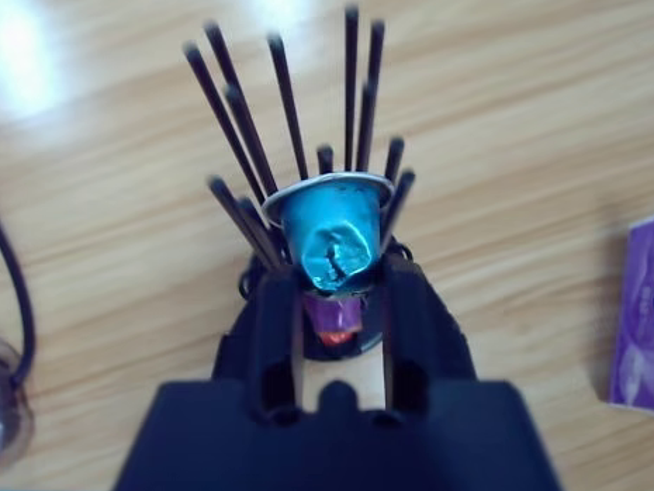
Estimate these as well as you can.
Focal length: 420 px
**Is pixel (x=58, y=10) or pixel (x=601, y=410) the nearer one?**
Pixel (x=601, y=410).

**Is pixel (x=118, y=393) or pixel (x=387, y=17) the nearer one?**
Pixel (x=118, y=393).

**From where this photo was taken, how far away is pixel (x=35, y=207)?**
Around 31.1 centimeters.

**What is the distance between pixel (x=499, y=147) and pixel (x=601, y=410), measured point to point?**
Around 19.4 centimeters.

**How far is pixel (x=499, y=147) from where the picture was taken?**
Around 31.2 centimeters.

